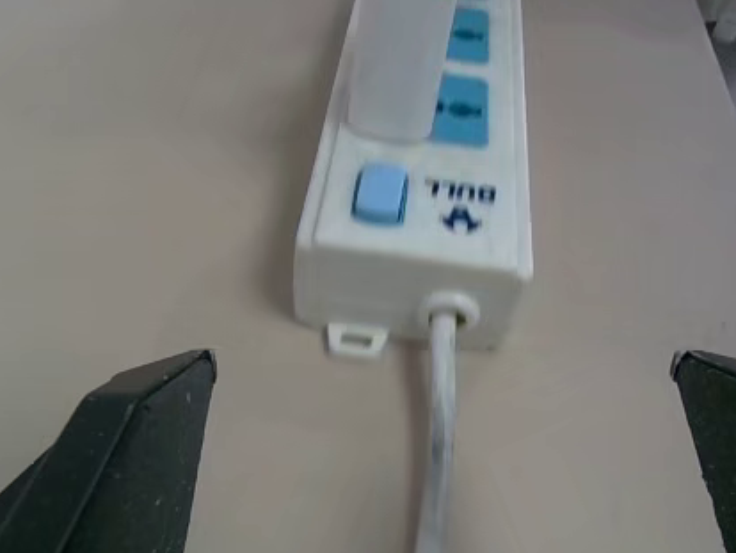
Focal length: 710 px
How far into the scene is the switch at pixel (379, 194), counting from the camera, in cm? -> That's 16.7cm.
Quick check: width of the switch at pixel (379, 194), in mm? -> About 13mm, judging by the image.
